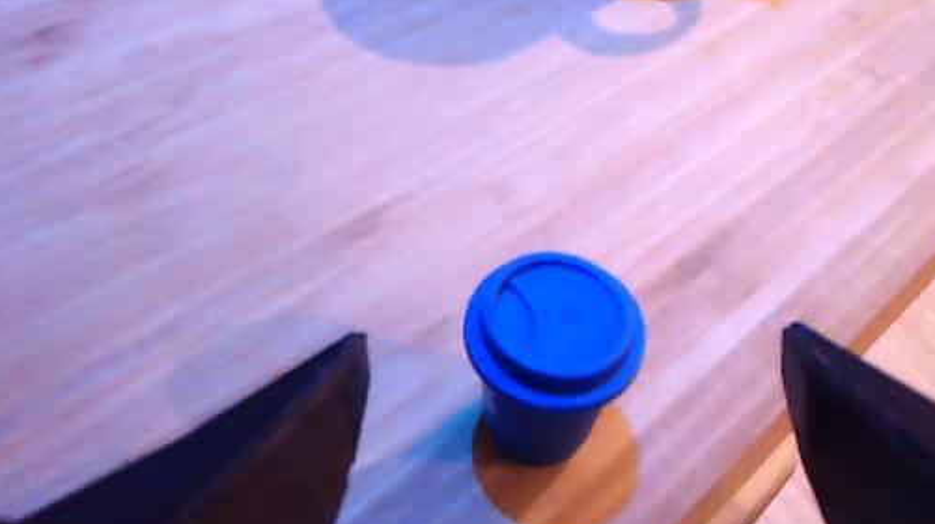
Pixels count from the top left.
object width the dark blue coffee capsule at <551, 357> = 35 millimeters
the dark blue coffee capsule at <551, 357> camera distance = 162 millimeters
the pale wooden table at <217, 142> distance to camera = 251 millimeters
